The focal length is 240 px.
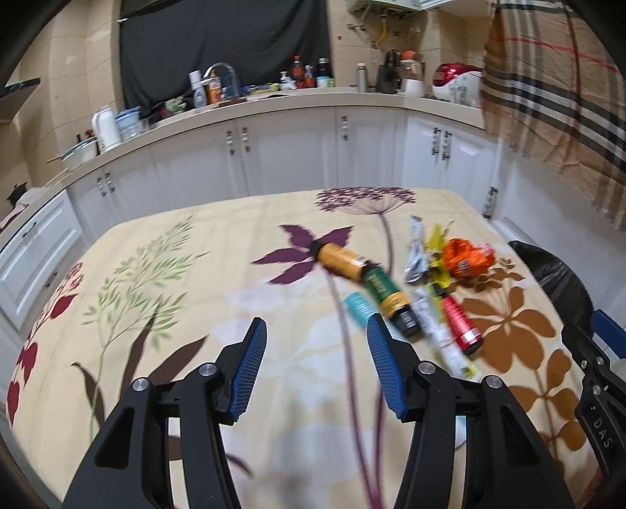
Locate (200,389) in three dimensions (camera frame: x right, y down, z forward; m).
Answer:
(-0.037, 0.041, 0.063)

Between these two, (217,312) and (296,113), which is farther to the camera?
(296,113)

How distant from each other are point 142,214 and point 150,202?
3.70 inches

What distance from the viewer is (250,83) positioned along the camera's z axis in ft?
3.894

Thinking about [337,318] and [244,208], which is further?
[244,208]

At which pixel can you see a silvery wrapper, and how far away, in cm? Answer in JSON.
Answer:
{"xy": [417, 255], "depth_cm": 24.3}

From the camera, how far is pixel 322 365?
0.562 feet

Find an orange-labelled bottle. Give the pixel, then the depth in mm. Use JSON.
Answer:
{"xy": [340, 260], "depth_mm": 235}

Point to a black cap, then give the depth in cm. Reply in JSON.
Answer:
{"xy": [407, 322], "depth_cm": 17.7}

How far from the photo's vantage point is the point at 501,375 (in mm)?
137

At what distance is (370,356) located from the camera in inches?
6.85

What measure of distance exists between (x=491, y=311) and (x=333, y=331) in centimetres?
15.8

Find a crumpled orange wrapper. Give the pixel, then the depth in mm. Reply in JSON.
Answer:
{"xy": [466, 259], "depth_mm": 204}

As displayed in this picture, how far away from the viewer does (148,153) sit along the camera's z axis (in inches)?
33.09

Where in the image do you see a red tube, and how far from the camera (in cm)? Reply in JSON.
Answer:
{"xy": [460, 323], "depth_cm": 16.3}

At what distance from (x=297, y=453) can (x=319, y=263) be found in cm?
18.8

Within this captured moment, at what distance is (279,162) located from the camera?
102.1cm

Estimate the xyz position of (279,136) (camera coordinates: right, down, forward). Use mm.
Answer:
(-161, -555, 941)

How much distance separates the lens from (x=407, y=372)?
7.5 cm

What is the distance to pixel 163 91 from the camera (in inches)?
41.42

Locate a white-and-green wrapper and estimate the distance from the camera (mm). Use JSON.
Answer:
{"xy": [438, 333], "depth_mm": 164}

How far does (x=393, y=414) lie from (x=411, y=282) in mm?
132

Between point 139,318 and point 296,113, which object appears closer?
point 139,318
